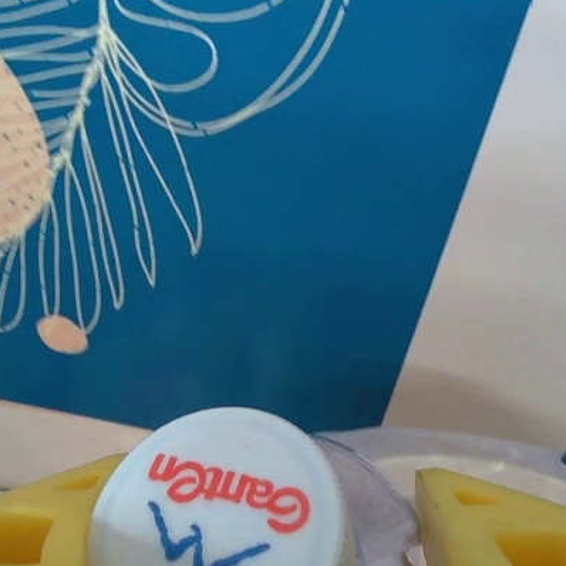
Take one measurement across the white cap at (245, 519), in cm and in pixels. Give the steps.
Actual span ≈ 3.2 cm
Endpoints: (93, 519), (347, 519)
Span in the image = 347 − 93 = 254 px
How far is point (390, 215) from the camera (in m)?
0.287
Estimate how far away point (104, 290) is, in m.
0.352
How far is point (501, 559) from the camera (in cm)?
6.2
